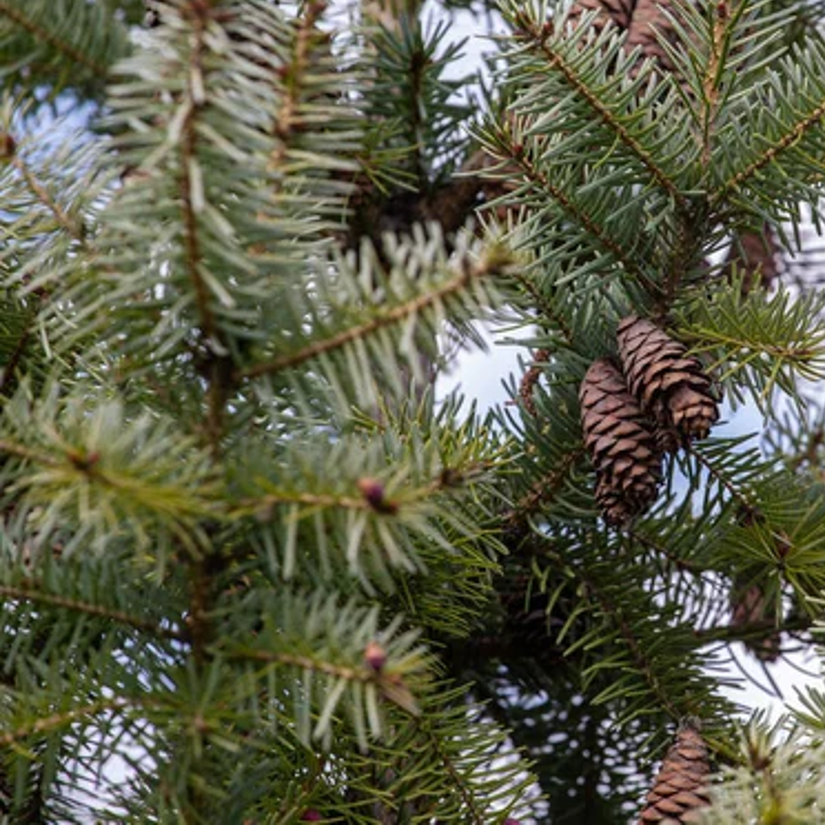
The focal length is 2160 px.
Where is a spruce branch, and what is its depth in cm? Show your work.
Position in the image: (391, 313)
Opposite edges: (242, 378), (513, 260)
Size in pixels = √((513 − 242)² + (378 − 260)²) = 296 px
Physical size ≈ 9.0 cm
Distance = focal length × physical size ÷ size in pixels = 2160 × 9.0 ÷ 296 = 65.7 cm
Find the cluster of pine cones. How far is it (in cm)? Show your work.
Position in the image: (642, 415)
Opposite edges: (613, 524), (664, 331)
Size in pixels = √((664 − 613)² + (524 − 331)²) = 200 px
Physical size ≈ 7.5 cm
Distance = focal length × physical size ÷ size in pixels = 2160 × 7.5 ÷ 200 = 81.0 cm
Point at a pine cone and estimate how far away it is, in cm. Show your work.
Position in the image: (619, 444)
Opposite edges: (599, 360), (635, 515)
Size in pixels = √((635 − 599)² + (515 − 360)²) = 159 px
Physical size ≈ 6.0 cm
Distance = focal length × physical size ÷ size in pixels = 2160 × 6.0 ÷ 159 = 81.5 cm
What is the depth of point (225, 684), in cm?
68.3
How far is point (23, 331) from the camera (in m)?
0.826
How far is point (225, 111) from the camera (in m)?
0.664
